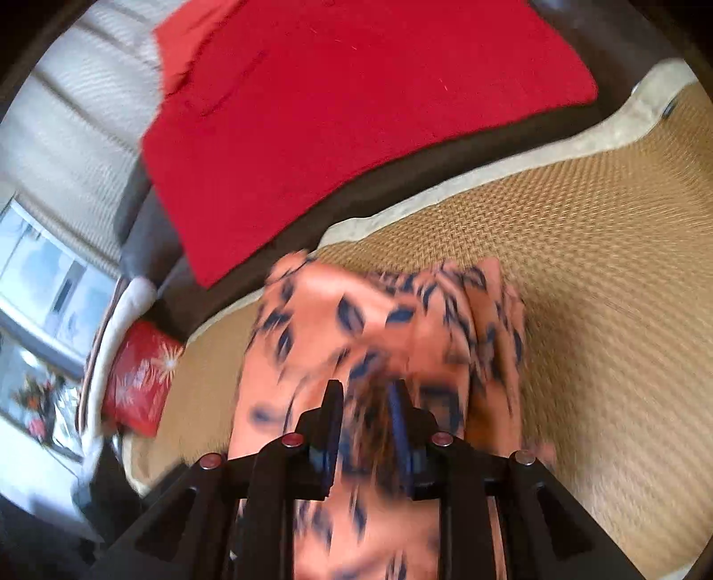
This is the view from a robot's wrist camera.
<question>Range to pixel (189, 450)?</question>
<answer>39.4 centimeters</answer>
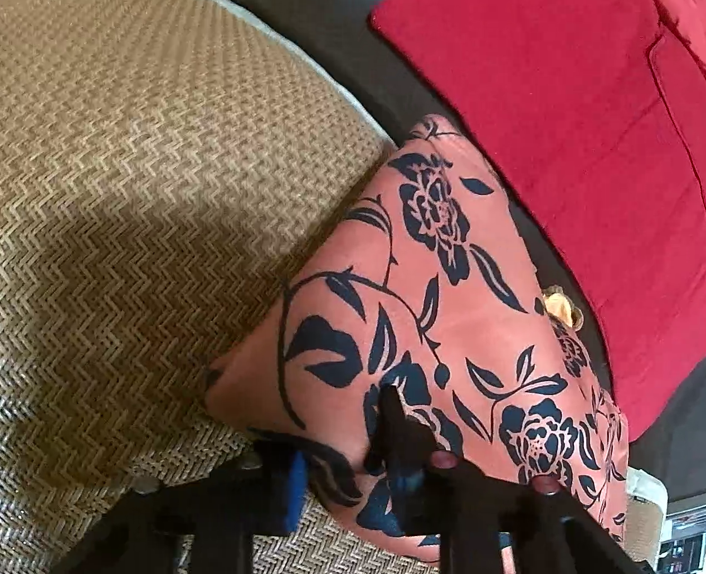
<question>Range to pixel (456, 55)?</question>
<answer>23.4 centimeters</answer>
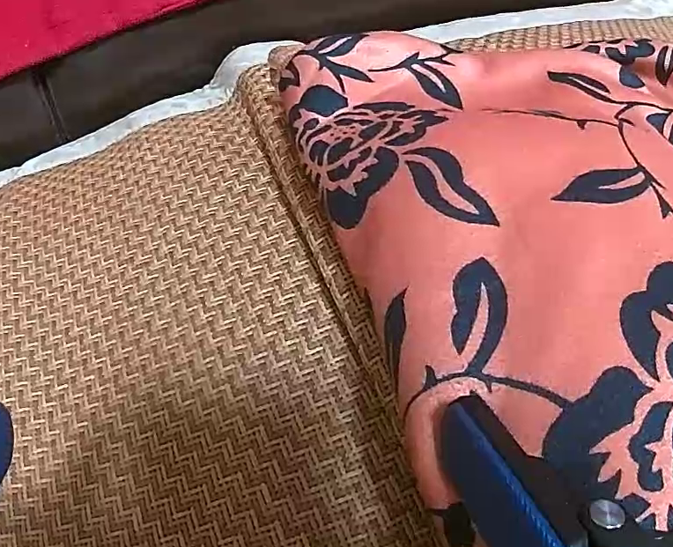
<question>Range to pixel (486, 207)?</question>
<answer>14.5 centimeters</answer>
